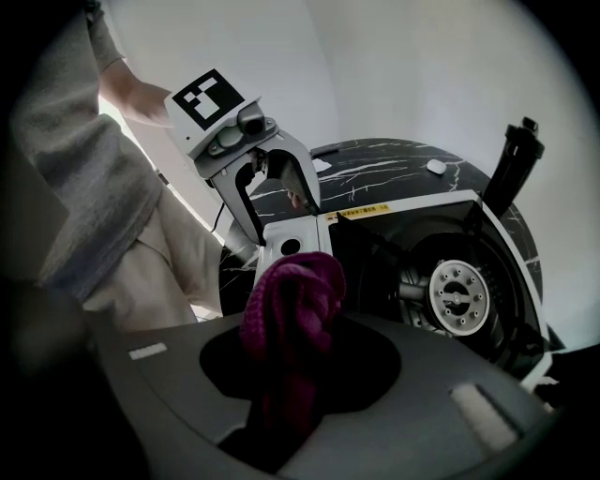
- Please report the distance between the lens and the point at column 309, row 316.
a) 12.0 cm b) 7.9 cm
- b
- Which object, the point at column 397, row 154 or the point at column 397, row 140, has more distance to the camera?
a) the point at column 397, row 140 b) the point at column 397, row 154
- a
- how much further back is the point at column 339, row 166 compared to the point at column 283, row 146
a) 24.5 cm b) 13.6 cm
- a
- The point at column 227, row 269 vs the point at column 399, row 219, which is nearer the lens?
a) the point at column 399, row 219 b) the point at column 227, row 269
- a
- what's the real distance the point at column 397, row 140 to the point at column 309, row 316
a) 108.3 cm b) 66.5 cm
- b
